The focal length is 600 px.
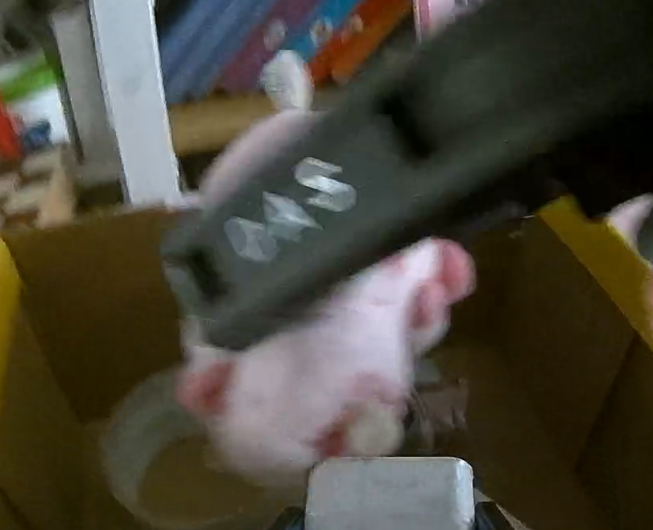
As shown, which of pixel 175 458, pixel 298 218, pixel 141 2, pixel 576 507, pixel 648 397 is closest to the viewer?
pixel 298 218

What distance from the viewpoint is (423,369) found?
261 millimetres

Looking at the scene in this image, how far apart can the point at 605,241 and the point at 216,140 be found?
336mm

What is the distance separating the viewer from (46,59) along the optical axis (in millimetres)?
465

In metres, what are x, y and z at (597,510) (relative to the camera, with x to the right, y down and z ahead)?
(0.120, 0.107, 0.231)

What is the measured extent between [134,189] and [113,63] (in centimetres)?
10.5

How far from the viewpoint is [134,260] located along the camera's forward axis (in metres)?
0.239

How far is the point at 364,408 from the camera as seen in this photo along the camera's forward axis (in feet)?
0.486

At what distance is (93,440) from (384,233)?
0.248 metres

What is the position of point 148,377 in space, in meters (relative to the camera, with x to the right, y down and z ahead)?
(-0.084, 0.050, 0.270)

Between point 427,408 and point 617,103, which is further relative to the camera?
point 427,408

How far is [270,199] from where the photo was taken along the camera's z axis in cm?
7.8

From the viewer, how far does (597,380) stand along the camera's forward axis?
0.225m

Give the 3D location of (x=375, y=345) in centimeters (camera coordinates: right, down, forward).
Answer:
(1.2, 2.0, 15.1)

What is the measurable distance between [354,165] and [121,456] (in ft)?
0.641

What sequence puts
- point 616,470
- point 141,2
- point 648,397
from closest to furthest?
point 648,397 → point 616,470 → point 141,2

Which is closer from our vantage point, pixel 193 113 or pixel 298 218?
pixel 298 218

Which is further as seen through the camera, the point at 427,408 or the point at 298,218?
the point at 427,408

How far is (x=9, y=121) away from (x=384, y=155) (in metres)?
0.454

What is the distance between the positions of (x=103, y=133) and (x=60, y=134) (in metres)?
0.039

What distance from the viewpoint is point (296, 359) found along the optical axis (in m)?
0.148

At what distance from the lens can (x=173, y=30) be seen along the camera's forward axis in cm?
47.5

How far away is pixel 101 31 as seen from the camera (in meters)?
0.377
